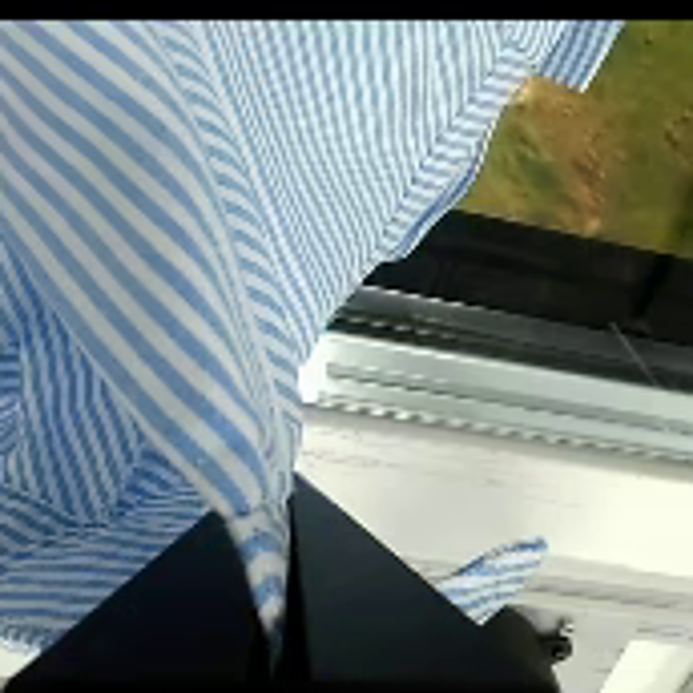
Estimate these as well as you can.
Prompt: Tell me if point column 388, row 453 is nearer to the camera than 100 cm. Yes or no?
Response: yes

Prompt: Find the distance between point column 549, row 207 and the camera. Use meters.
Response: Point column 549, row 207 sits about 0.392 m away.

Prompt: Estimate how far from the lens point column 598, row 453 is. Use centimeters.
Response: Roughly 45.8 cm.

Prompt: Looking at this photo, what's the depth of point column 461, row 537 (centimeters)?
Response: Somewhere near 47.2 cm.

